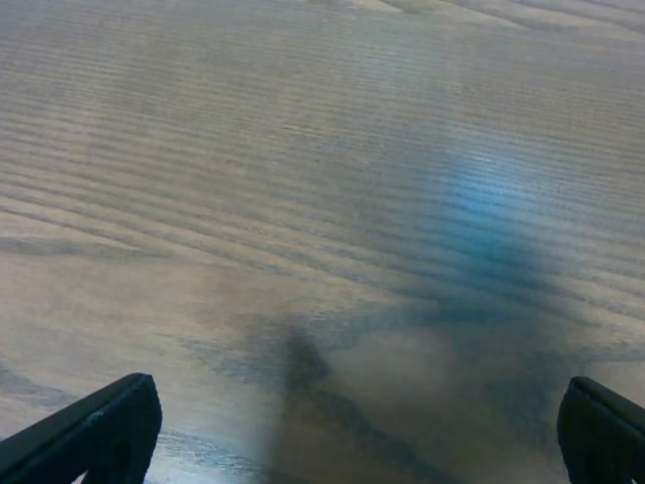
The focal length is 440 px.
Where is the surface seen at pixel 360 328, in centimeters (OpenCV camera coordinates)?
(1.6, 3.6, 18.0)

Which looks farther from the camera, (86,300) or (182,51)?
(182,51)

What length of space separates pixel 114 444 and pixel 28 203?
181mm

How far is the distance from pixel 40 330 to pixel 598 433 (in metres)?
0.205

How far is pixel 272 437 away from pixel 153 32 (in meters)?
0.238

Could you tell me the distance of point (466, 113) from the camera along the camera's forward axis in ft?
0.736

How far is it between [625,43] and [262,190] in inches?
8.88

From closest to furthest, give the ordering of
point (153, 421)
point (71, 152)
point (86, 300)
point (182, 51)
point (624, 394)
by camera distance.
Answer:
point (153, 421), point (624, 394), point (86, 300), point (71, 152), point (182, 51)

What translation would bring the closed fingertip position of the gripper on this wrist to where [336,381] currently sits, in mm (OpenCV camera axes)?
(-1, 21, 77)

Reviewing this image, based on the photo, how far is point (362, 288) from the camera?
0.616 feet

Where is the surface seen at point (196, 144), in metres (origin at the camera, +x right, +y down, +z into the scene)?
(-0.064, -0.050, 0.229)

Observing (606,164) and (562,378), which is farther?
(606,164)

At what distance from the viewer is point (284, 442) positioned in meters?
0.164

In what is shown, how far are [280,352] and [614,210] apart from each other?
166mm

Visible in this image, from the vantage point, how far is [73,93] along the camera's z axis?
0.822 feet

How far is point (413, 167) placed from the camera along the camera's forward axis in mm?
213

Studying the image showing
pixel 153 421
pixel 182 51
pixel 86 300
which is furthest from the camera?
pixel 182 51

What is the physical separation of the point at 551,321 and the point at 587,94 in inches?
5.23

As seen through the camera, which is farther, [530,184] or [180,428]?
[530,184]

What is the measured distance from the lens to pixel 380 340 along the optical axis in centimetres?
17.8

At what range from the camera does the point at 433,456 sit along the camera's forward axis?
0.158m

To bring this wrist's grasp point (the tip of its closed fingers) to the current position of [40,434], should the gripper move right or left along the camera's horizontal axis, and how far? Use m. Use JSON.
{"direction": "left", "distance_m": 0.049}

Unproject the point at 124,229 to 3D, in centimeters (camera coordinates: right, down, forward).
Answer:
(-9.2, -0.6, 21.0)

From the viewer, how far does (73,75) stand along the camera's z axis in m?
0.257

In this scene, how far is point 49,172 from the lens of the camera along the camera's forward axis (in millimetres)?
228

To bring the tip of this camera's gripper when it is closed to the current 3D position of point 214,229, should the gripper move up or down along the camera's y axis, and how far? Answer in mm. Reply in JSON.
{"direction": "up", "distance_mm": 40}

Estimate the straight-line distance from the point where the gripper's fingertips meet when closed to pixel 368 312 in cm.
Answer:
8.9
